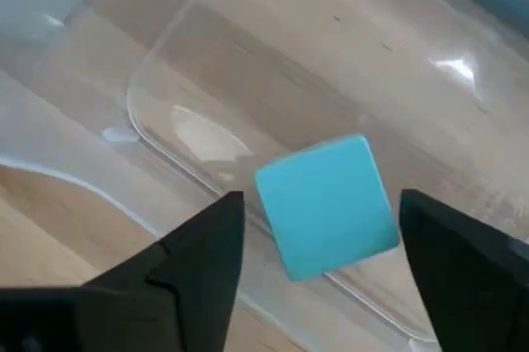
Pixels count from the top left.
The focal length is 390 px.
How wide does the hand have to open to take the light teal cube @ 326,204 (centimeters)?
3.0 cm.
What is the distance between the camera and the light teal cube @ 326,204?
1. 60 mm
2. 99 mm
2.
